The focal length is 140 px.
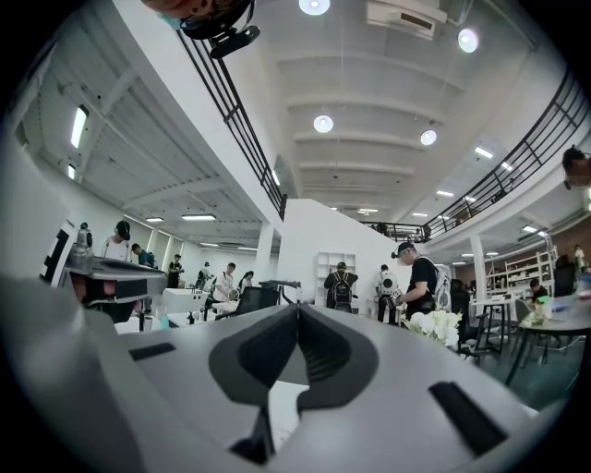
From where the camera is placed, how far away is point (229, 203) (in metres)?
3.11

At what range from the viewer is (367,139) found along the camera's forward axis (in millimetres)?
4359

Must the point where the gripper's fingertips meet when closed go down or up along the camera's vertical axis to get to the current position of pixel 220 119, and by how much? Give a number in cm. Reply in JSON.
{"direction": "up", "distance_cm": 154.7}

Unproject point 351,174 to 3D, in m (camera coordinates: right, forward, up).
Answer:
(2.663, 6.270, 3.068)

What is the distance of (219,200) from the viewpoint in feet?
9.72

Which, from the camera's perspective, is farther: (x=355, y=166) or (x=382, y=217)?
(x=382, y=217)

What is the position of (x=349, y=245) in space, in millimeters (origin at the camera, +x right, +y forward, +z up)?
(1467, 3765, -244)

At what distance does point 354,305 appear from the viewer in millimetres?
2992

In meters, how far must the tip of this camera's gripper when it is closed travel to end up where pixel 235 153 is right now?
2.32

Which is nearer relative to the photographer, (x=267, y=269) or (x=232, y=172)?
(x=232, y=172)

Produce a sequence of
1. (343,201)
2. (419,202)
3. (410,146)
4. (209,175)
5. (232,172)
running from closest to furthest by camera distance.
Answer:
(232,172)
(209,175)
(410,146)
(419,202)
(343,201)

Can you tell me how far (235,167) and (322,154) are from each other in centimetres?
507.2

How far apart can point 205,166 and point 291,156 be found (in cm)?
382.6

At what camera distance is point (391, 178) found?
233.77 inches

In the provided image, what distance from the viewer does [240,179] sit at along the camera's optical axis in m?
2.00

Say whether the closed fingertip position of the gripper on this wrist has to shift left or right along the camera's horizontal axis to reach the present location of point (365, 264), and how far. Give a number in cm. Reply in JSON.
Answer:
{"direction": "right", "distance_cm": 184.7}

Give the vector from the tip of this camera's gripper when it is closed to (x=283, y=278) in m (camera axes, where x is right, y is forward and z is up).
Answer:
(-0.363, 3.721, -1.130)

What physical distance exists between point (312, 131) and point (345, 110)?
1481 millimetres

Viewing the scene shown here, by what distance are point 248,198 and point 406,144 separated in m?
6.29

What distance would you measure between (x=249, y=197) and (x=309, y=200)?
2583mm

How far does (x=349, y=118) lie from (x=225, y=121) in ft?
14.58

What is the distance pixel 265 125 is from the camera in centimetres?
321.8

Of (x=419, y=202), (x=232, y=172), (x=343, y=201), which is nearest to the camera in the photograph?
(x=232, y=172)

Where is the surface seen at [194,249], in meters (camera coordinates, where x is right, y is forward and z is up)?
(-5.642, 6.651, -0.732)

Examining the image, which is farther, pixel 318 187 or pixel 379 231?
pixel 318 187

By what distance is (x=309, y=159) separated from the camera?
599.7 centimetres

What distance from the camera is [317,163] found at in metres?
6.09
